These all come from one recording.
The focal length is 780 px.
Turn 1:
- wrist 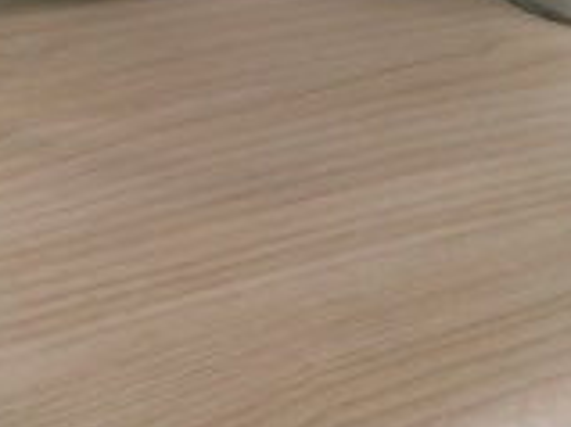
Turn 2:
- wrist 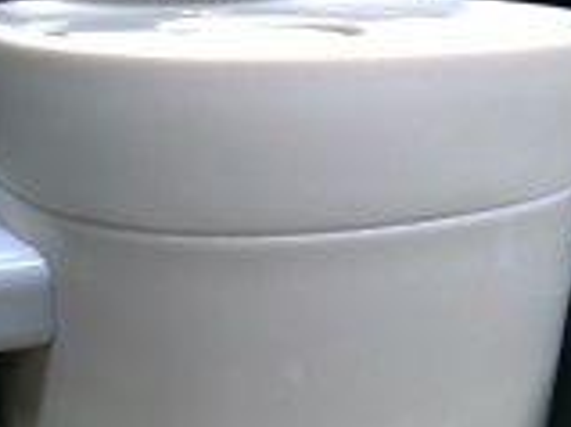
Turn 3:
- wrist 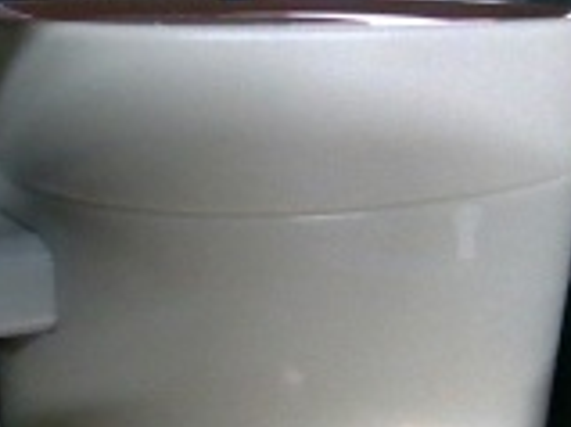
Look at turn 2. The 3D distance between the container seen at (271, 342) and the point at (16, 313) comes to 2 cm.
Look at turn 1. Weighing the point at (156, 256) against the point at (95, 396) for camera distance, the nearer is the point at (95, 396).
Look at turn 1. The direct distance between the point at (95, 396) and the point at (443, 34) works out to 23 cm.
